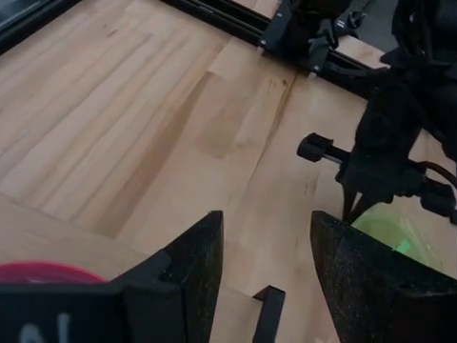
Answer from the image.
Question: How far off is the pink translucent plate at (x=18, y=274) from the fingertips in each gripper direction?
(a) left: 0.133 m, down: 0.052 m, forward: 0.040 m
(b) right: 0.133 m, down: 0.052 m, forward: 0.040 m
(c) right: 0.133 m, up: 0.052 m, forward: 0.040 m
(d) left: 0.133 m, up: 0.052 m, forward: 0.040 m
Answer: a

